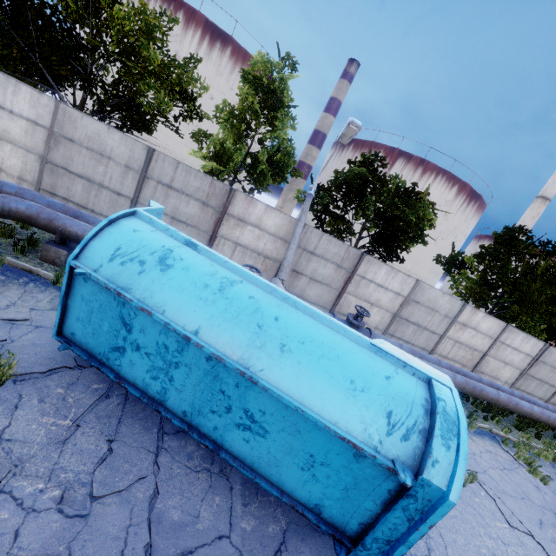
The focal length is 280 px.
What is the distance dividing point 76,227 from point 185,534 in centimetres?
700

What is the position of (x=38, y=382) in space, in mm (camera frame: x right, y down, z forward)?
(-3646, 1595, 4234)

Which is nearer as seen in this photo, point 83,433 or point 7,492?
point 7,492

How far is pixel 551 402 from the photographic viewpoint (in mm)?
15859

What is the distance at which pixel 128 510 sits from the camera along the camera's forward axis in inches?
129

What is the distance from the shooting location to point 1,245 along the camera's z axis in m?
6.99

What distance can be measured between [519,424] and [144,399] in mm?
15308

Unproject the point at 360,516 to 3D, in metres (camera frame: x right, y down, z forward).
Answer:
(1.02, 2.93, 3.41)

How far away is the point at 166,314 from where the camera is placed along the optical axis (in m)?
3.70

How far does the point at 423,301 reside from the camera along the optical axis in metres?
12.6

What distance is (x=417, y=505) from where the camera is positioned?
3.07 meters

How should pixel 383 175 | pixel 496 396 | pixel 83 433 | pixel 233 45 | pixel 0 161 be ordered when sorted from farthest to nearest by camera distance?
pixel 233 45, pixel 383 175, pixel 496 396, pixel 0 161, pixel 83 433

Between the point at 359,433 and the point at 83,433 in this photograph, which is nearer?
the point at 359,433

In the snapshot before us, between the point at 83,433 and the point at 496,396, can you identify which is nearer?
the point at 83,433

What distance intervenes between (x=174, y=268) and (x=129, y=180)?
23.6ft

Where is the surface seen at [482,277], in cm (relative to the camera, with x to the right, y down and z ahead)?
(1189, -3, 1616)

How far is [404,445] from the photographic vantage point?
3.20 m

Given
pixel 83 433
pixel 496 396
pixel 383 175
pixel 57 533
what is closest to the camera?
pixel 57 533

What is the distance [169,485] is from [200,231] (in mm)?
8087

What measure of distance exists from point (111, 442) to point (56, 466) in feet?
2.18

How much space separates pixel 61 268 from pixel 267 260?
6.50 m

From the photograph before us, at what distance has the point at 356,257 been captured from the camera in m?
11.5

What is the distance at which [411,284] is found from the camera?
12.2 metres
